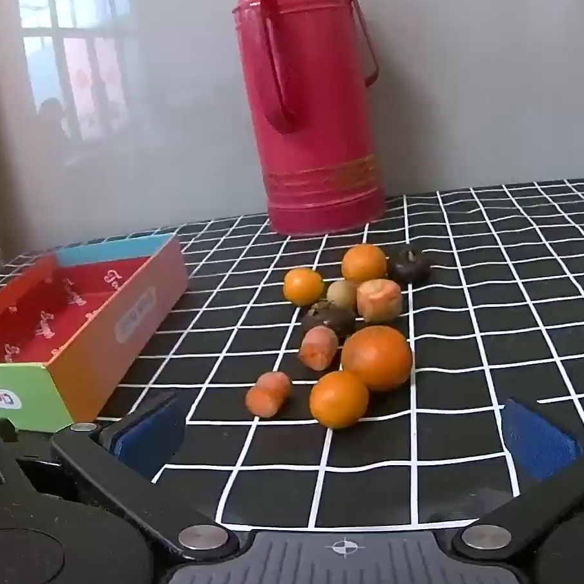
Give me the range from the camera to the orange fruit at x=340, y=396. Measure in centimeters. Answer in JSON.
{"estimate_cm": 25.9}
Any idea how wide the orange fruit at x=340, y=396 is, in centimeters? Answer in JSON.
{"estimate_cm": 3.3}
